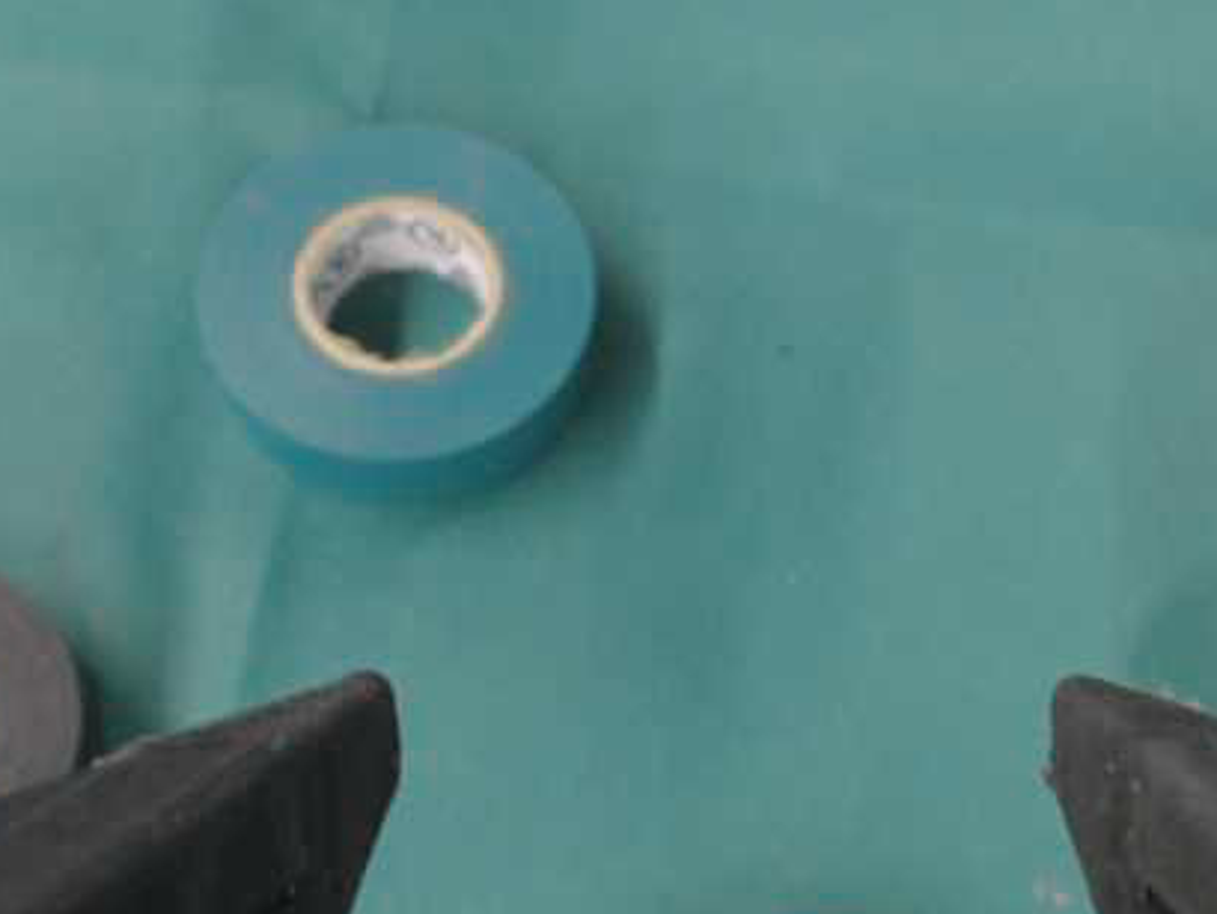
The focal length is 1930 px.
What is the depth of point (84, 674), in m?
0.320
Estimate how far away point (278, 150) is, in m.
0.360
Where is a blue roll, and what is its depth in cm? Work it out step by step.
Location: (391, 197)
Endpoints: (197, 308), (593, 308)
Span in the image = 593 − 197 = 396 px
True span ≈ 6.7 cm
Distance = focal length × true span ÷ span in the image = 1930 × 6.7 ÷ 396 = 32.7 cm
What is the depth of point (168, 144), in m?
0.358
